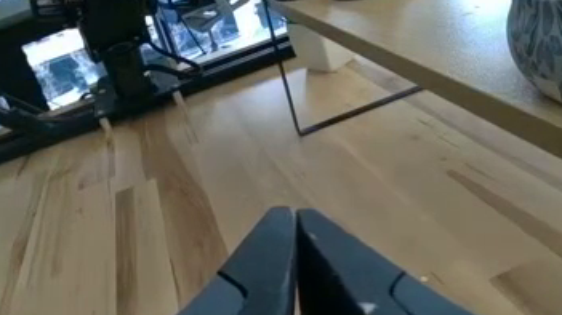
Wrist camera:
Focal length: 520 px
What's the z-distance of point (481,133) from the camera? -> about 0.452m
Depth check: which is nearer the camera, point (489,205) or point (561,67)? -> point (561,67)
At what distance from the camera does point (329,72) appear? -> about 0.674m
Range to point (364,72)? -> about 0.642m
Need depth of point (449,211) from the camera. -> about 0.374m
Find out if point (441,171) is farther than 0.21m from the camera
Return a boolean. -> true
